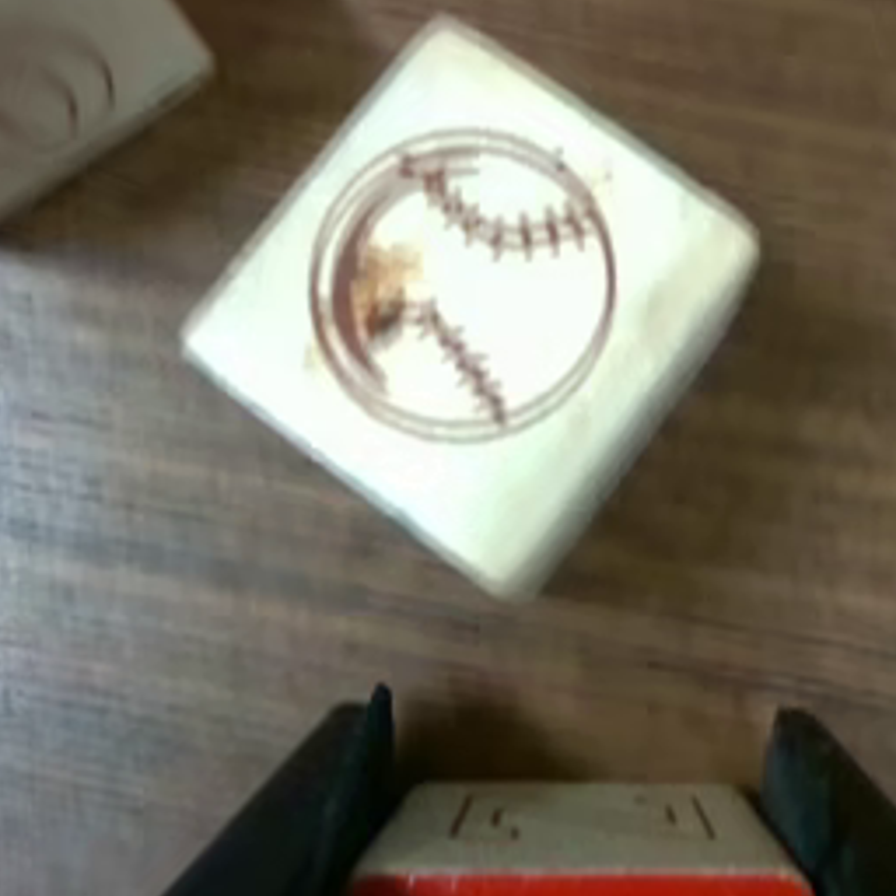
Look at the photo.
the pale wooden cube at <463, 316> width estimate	31 millimeters
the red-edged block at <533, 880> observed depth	71 millimeters
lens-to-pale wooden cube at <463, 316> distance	80 millimeters
